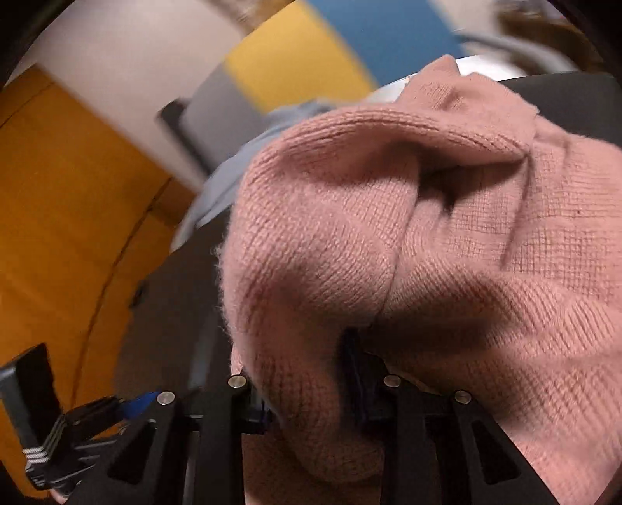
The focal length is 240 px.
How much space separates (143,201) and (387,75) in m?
1.37

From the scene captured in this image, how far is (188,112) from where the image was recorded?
755 mm

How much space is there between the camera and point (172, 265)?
607 millimetres

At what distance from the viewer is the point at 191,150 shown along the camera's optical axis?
0.91 meters

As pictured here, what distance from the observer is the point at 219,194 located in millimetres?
750

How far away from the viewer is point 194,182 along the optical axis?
132.5 cm

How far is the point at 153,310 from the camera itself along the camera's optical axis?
545 mm

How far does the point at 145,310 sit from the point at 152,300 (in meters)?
0.07

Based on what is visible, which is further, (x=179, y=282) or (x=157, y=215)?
(x=157, y=215)

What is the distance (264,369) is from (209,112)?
101.3cm

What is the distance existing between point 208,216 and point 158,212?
695mm

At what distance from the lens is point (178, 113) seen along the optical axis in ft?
2.82

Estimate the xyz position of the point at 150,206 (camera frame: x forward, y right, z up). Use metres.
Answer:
(1.148, -0.947, 0.391)

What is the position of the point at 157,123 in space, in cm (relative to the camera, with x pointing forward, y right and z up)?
(94.1, -85.4, 83.4)

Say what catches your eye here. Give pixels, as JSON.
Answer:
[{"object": "pink knit sweater", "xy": [428, 233]}]

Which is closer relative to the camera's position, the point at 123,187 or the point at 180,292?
the point at 180,292

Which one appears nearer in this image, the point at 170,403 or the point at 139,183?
the point at 170,403

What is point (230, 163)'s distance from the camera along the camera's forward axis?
31.77 inches
